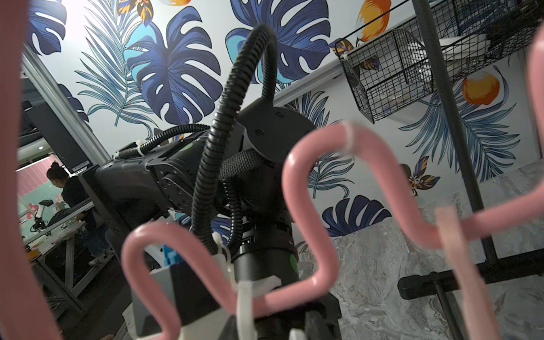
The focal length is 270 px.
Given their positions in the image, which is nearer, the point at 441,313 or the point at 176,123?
the point at 441,313

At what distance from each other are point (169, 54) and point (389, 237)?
661 millimetres

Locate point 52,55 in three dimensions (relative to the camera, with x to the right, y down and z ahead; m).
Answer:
(-0.524, -0.254, 0.663)

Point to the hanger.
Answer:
(320, 239)

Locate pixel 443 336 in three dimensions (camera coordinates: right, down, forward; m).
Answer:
(0.271, 0.245, 0.417)

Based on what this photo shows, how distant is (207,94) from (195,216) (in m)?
0.567

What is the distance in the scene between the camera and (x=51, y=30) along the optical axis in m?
0.643

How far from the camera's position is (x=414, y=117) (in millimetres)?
660

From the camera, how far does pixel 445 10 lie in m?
0.543

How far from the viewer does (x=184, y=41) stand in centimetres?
62.9

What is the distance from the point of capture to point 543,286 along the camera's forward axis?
1.328 ft

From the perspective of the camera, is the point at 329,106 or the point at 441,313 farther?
the point at 329,106

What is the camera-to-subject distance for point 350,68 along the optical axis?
59.7 centimetres

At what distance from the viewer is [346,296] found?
571 millimetres

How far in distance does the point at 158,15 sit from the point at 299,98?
1.183ft

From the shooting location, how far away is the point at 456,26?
0.547m

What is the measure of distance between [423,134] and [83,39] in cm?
84.2

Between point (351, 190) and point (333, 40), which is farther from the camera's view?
point (351, 190)
